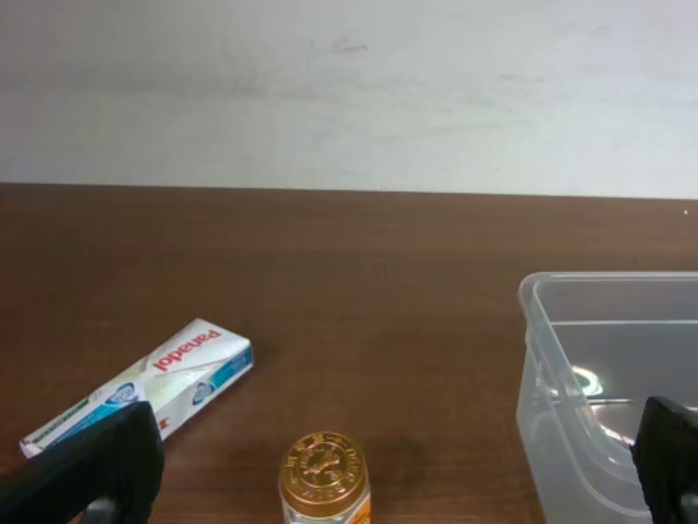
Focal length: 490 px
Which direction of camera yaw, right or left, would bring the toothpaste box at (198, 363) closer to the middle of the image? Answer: left
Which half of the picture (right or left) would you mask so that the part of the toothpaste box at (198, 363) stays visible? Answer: right
